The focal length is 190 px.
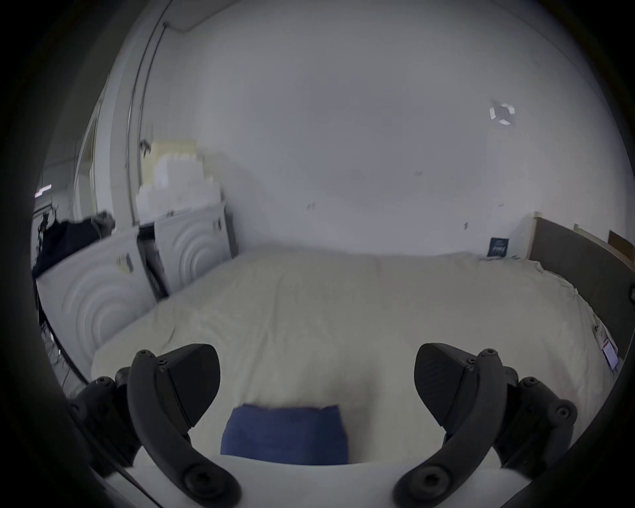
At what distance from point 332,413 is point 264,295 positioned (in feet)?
1.670

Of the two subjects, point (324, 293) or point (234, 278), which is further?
point (234, 278)

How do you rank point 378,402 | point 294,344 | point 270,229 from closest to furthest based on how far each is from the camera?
point 378,402 < point 294,344 < point 270,229

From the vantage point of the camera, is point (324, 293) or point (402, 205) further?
point (402, 205)

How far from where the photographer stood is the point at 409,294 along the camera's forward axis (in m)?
0.629

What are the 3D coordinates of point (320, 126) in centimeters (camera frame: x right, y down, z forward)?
(1.5, -75.9, 94.4)

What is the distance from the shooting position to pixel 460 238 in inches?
37.49

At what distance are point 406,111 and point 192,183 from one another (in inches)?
52.14

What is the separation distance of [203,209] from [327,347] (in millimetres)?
1040

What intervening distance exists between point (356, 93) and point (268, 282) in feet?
3.741

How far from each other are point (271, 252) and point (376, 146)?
0.892 meters

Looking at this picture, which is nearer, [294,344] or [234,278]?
[294,344]

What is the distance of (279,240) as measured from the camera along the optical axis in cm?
128.7

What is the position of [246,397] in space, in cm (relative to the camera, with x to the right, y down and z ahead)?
(-15.4, 30.7, 31.0)

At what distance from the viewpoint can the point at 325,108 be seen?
890 mm

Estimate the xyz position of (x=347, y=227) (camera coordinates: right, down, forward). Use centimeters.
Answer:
(17.7, -16.8, 113.1)

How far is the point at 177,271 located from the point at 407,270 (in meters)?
1.165

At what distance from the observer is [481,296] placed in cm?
53.8

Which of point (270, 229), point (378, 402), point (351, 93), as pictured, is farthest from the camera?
point (270, 229)

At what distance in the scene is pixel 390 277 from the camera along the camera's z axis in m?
0.764

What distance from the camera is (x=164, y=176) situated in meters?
0.728

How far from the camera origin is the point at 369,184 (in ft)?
3.292

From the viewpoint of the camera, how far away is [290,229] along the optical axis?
123.7 cm
